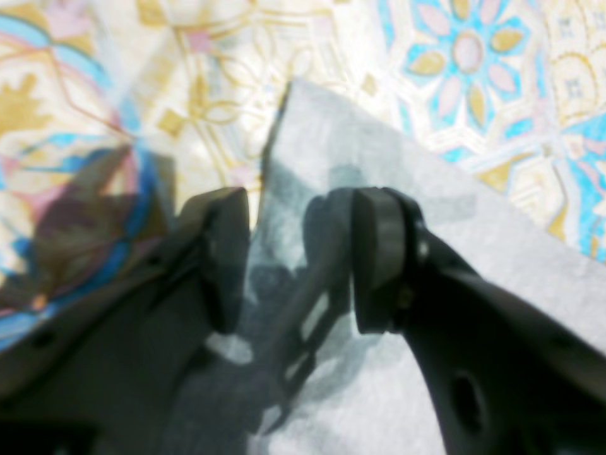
**Question:** Let me know the depth of pixel (272,317). Report lengths in inches.
**Answer:** The camera sees pixel (272,317) at a depth of 4.7 in.

**Question:** Now find how far pixel (58,91) is from pixel (171,191). Report lengths in inches.
**Answer:** In the real scene, pixel (171,191) and pixel (58,91) are separated by 1.7 in, point to point.

**Question:** Please tell me the depth of pixel (58,91) as seen from the camera. Report lengths in inches.
**Answer:** Seen from the camera, pixel (58,91) lies at a depth of 4.1 in.

**Question:** What distance separates pixel (103,227) from the camera in inches?
**Answer:** Along the camera's viewing axis, pixel (103,227) is 4.2 in out.

